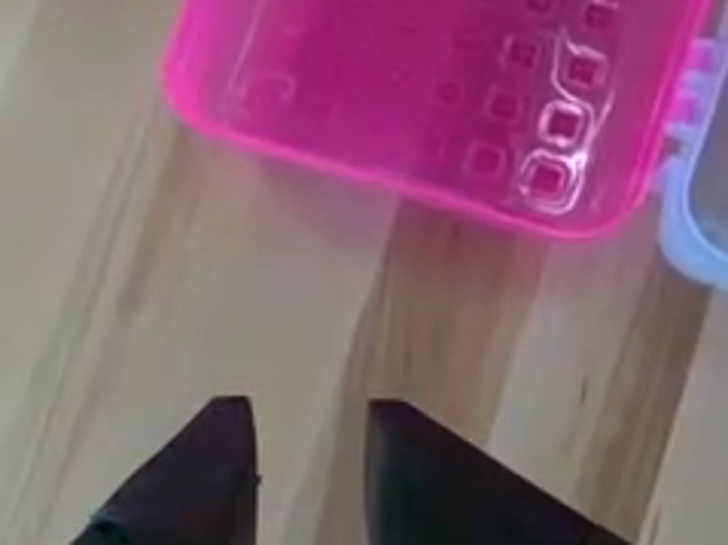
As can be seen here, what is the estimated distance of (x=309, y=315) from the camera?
0.942ft

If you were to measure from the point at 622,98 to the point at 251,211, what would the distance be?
11.1 cm

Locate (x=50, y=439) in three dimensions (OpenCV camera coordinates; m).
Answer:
(-0.094, 0.050, 0.284)

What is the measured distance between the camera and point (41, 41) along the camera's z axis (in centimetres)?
31.2

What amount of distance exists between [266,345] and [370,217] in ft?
0.16

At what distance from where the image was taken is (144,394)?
28.5 cm

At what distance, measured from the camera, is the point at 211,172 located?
29.8cm

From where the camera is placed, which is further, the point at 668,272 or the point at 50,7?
the point at 50,7

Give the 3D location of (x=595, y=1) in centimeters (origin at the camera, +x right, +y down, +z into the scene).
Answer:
(6.6, -7.9, 29.8)

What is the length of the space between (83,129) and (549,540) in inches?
10.23

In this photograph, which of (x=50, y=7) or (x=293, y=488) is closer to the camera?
(x=293, y=488)

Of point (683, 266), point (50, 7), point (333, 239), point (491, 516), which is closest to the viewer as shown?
point (491, 516)

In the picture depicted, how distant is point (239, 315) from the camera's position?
288mm

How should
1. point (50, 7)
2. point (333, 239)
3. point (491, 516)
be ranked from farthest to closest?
point (50, 7), point (333, 239), point (491, 516)

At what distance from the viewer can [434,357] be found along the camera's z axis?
28.2cm

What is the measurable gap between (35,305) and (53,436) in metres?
0.04

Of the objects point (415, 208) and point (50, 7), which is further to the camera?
point (50, 7)

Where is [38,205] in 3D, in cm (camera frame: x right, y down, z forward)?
(-10.3, -2.1, 30.0)

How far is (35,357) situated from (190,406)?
5.1 centimetres

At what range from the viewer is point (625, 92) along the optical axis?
29.2 centimetres

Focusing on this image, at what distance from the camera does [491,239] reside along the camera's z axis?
289mm

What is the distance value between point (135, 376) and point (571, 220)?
13.2 cm

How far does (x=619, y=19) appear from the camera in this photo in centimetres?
29.7
